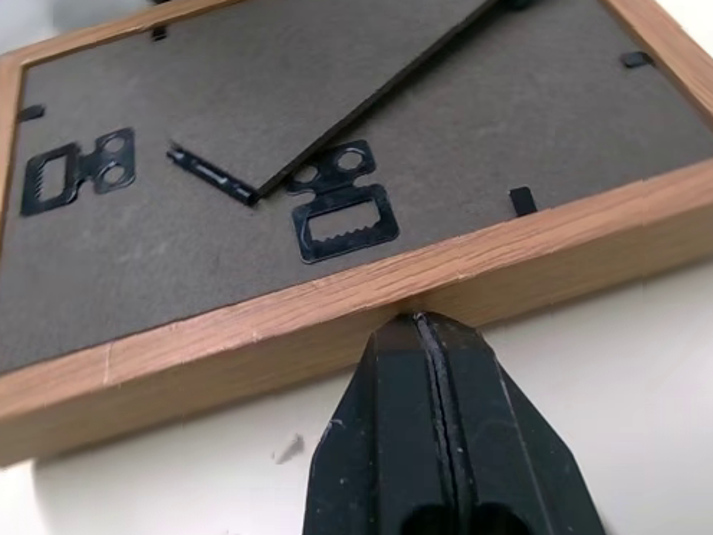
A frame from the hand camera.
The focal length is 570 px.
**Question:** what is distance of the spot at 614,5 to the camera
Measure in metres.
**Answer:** 0.134 metres

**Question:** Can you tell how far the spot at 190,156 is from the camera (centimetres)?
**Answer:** 12.5 centimetres

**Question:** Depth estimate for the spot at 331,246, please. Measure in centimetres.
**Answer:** 10.8 centimetres

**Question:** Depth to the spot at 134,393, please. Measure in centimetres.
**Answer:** 10.0 centimetres

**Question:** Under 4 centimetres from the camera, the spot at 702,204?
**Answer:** no

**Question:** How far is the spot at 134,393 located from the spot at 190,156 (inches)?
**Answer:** 2.1 inches

